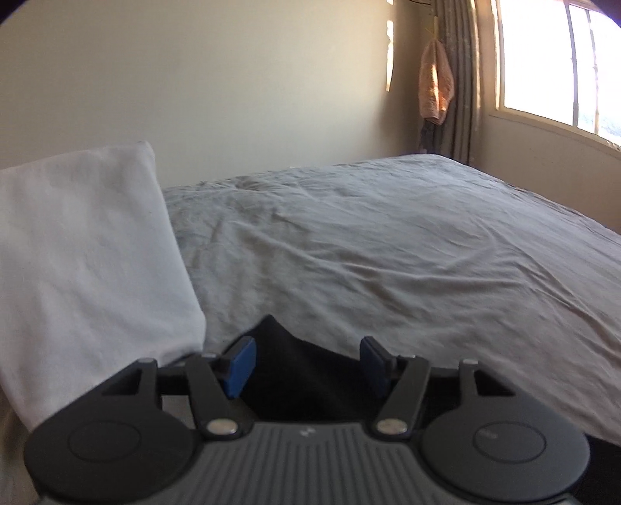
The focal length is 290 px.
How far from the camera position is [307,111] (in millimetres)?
1473

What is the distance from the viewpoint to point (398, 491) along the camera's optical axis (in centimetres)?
4.1

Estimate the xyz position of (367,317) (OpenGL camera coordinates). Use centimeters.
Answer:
(5.4, -3.8, -25.2)

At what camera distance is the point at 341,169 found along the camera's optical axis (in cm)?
85.0

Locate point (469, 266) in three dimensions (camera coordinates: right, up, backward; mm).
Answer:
(214, 10, -338)

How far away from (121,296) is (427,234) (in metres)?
0.422

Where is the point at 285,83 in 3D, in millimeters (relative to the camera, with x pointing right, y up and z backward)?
(-111, 1018, -1306)

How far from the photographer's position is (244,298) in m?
0.275

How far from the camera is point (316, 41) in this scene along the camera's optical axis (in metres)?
1.286

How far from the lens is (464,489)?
3.8 cm

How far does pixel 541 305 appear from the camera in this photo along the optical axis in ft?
0.862

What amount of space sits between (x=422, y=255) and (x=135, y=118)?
1.207 metres

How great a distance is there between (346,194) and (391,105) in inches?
70.61

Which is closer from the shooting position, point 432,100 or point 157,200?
point 157,200

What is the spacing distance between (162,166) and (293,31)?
1.025 m

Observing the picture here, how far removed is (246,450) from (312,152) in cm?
173.9

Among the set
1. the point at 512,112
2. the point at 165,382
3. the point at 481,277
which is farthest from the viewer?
the point at 512,112

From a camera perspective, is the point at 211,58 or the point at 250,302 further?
the point at 211,58

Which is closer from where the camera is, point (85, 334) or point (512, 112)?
point (85, 334)

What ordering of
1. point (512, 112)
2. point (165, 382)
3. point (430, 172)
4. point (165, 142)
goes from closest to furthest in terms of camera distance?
point (165, 382)
point (430, 172)
point (165, 142)
point (512, 112)

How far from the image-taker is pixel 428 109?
1.758m

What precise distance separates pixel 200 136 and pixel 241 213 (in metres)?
0.946

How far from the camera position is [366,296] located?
278 mm
